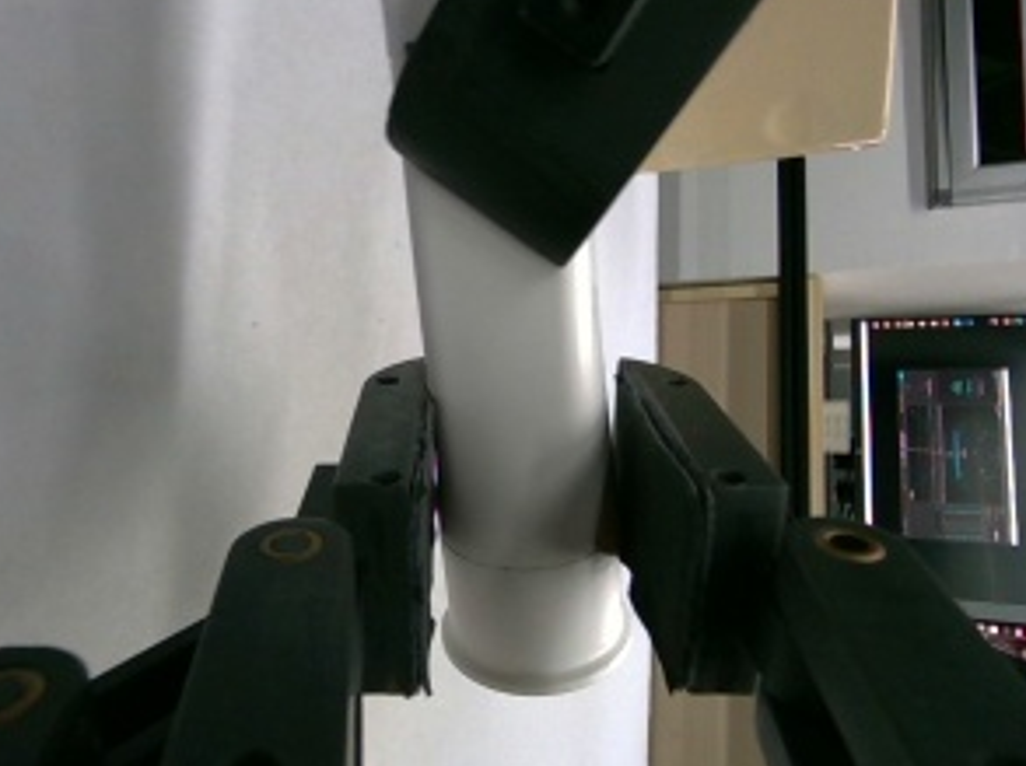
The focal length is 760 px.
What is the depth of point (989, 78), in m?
1.410
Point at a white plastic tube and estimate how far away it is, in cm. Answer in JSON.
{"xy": [509, 334], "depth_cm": 7.7}
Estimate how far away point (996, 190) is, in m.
1.370
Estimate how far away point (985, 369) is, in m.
1.584
